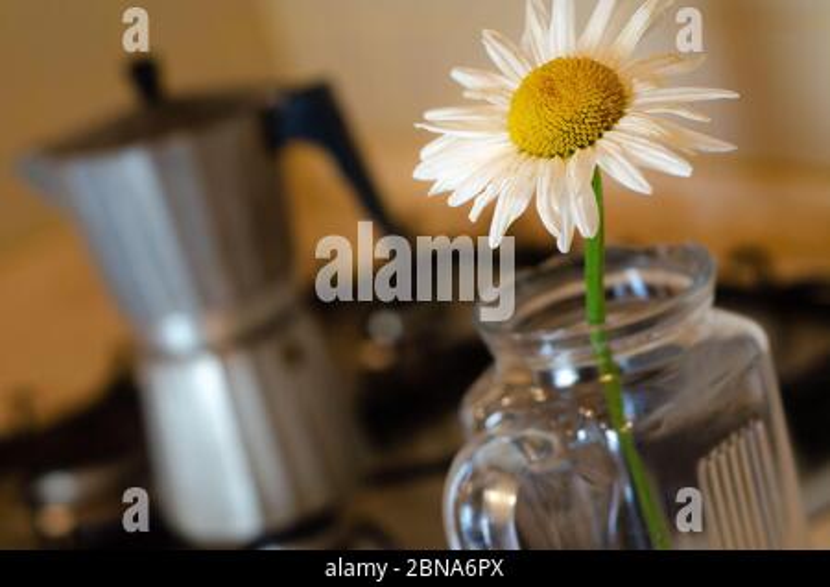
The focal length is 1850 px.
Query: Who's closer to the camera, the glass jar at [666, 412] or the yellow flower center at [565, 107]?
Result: In the comparison between the glass jar at [666, 412] and the yellow flower center at [565, 107], the closer to the camera is the yellow flower center.
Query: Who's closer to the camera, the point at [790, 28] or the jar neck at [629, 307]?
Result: In the comparison between the point at [790, 28] and the jar neck at [629, 307], the closer to the camera is the jar neck at [629, 307].
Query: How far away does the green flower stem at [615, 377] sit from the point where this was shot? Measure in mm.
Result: Measured from the camera, the green flower stem at [615, 377] is 420 mm away.
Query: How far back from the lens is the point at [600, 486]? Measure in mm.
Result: Along the camera's viewing axis, the point at [600, 486] is 425 mm out.
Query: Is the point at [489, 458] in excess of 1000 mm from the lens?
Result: Nope.
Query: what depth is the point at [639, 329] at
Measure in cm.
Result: Seen from the camera, the point at [639, 329] lies at a depth of 41 cm.
